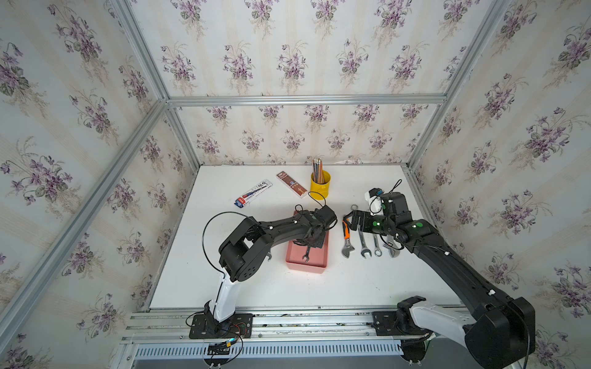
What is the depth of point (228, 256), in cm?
52.4
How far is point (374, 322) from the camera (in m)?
0.749
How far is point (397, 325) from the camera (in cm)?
73.4
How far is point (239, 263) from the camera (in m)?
0.508
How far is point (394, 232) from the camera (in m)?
0.592
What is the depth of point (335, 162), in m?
1.262
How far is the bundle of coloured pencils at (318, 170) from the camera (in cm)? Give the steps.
Opposite edges: (318, 158), (319, 183)
Real span ≈ 11.6 cm
Span in pixels = √((319 − 318)² + (183 − 158)²) = 25 px
Focal length ≈ 220 px
Depth = focal length × real span ÷ span in pixels = 220 × 11.6 ÷ 25 = 102.1 cm
